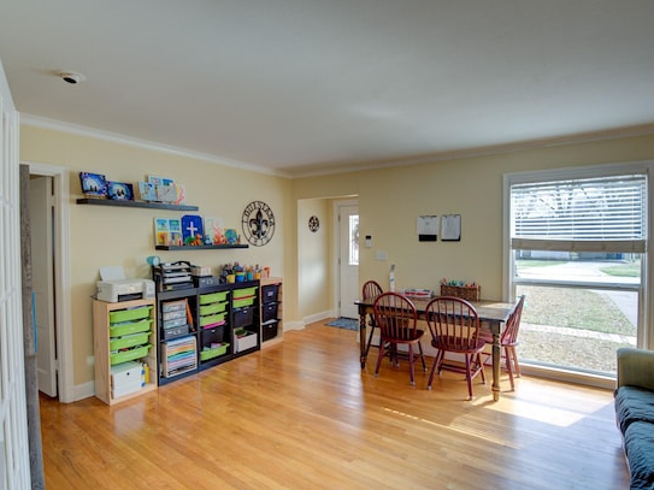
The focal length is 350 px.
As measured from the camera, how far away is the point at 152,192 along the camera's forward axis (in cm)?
360

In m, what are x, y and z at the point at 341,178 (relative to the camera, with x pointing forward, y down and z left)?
(5.10, -0.96, -0.20)

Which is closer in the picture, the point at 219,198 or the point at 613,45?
the point at 613,45

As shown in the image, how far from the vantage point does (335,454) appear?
7.87ft

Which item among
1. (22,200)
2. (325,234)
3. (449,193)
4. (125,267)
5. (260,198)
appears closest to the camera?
(22,200)

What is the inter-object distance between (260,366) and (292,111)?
278 centimetres

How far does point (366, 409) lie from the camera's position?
9.93 ft

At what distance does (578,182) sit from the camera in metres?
3.55

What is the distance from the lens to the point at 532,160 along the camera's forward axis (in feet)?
12.3

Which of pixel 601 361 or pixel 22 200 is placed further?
pixel 601 361

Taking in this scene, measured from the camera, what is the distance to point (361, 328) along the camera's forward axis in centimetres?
413

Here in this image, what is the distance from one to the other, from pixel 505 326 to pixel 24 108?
4579 mm

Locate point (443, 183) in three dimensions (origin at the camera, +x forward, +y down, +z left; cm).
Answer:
(428, -74, -141)

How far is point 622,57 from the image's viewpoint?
1.94m

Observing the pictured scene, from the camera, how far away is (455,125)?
10.4 feet

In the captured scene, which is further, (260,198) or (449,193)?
(260,198)

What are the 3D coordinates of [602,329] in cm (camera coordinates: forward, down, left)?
(353, 83, -272)

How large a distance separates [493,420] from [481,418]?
88 millimetres

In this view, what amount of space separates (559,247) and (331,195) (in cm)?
288

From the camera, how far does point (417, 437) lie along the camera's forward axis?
2609 mm

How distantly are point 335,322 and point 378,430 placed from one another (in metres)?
3.39

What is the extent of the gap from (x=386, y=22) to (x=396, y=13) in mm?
74

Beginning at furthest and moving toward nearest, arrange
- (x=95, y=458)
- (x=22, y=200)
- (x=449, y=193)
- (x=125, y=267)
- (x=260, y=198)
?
(x=260, y=198)
(x=449, y=193)
(x=125, y=267)
(x=95, y=458)
(x=22, y=200)
